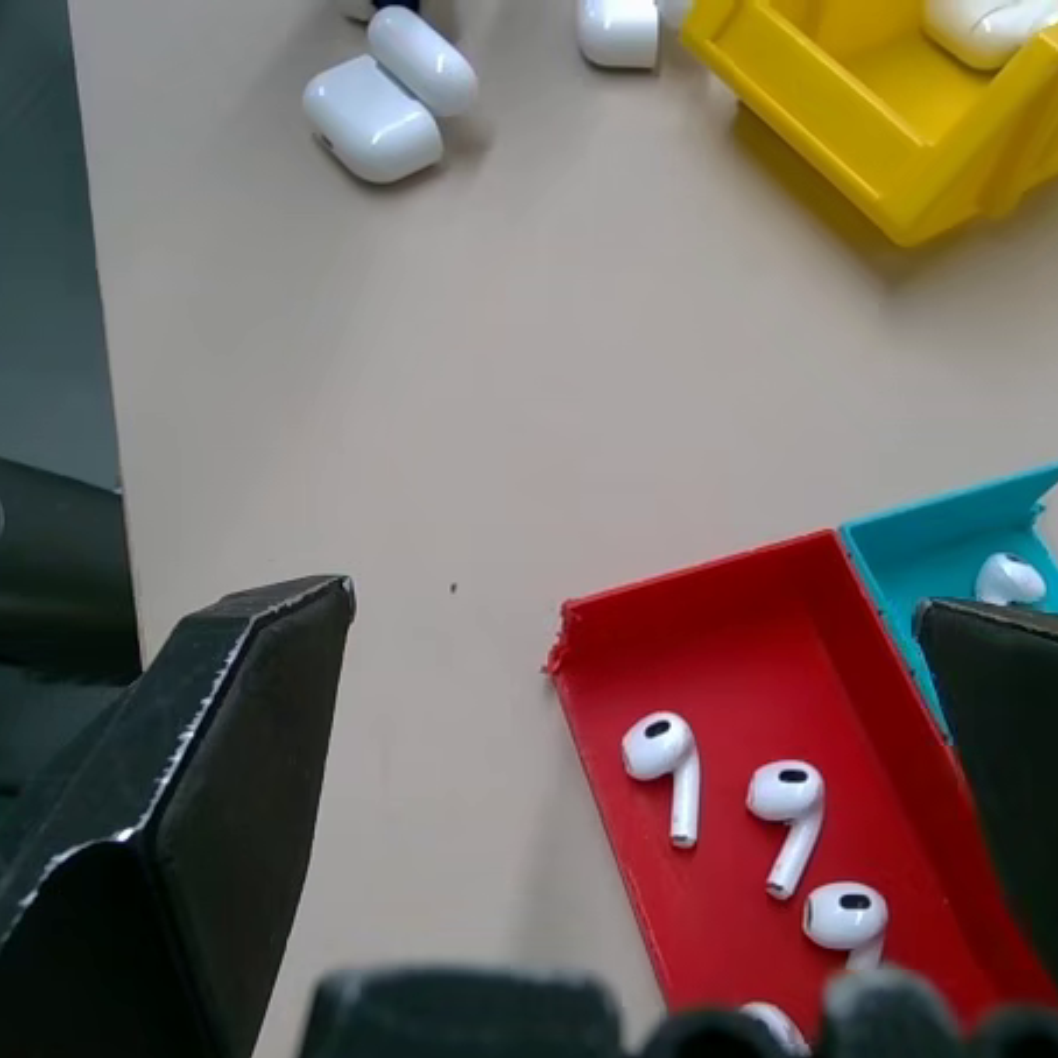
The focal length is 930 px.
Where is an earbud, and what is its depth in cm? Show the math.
Pixel: (847, 914)
Edges: (805, 925), (886, 925)
Apparent span = 886 - 805 = 81 px
True span ~ 1.7 cm
Depth = focal length * true span / apparent span = 930 * 1.7 / 81 = 19.5 cm
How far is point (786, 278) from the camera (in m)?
0.30
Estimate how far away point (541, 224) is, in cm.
30.7
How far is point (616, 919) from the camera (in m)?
0.20
